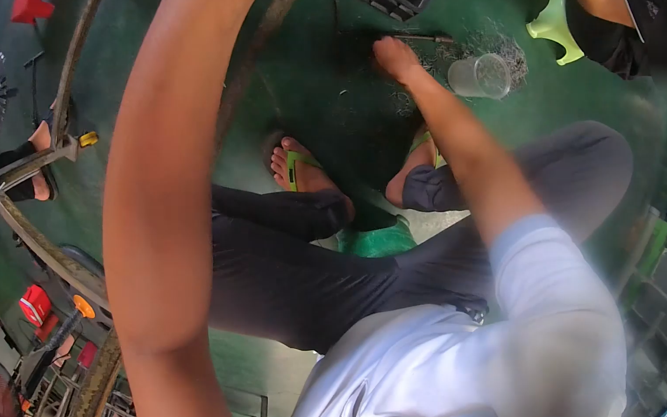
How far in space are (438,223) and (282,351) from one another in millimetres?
752

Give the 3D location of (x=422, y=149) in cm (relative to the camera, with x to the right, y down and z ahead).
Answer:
(20.7, -13.5, 59.4)

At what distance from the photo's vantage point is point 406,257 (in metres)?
0.458

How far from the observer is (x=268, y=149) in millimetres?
590

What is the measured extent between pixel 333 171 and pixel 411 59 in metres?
0.307

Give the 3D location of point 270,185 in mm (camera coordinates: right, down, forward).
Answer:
(-148, -52, 621)

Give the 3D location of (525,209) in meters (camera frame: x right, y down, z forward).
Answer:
(0.194, 0.005, 0.223)

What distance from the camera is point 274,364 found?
952 mm

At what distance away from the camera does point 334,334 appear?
370 millimetres

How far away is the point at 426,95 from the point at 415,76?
60 millimetres

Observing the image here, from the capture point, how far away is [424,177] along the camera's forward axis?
56.2 cm

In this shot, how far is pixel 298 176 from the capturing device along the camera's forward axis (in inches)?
23.33

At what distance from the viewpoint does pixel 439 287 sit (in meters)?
0.416

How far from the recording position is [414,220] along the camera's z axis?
733 mm

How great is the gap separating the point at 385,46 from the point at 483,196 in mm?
358

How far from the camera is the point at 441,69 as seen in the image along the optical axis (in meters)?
0.563
